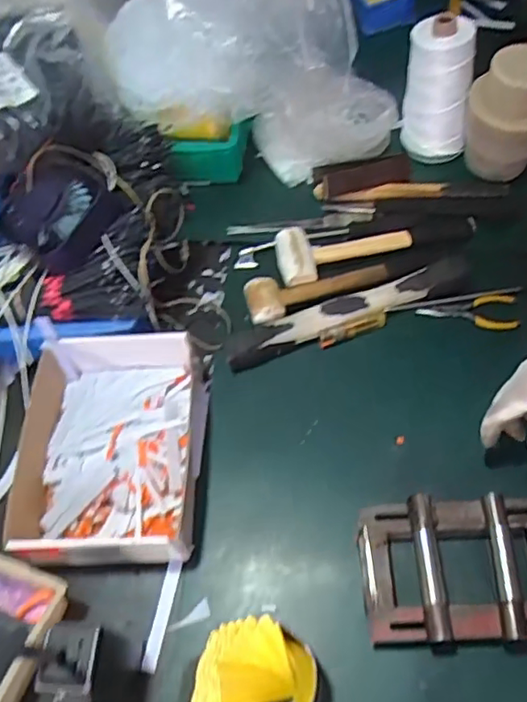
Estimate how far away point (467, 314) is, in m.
0.764
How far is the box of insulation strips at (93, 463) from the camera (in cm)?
67.8
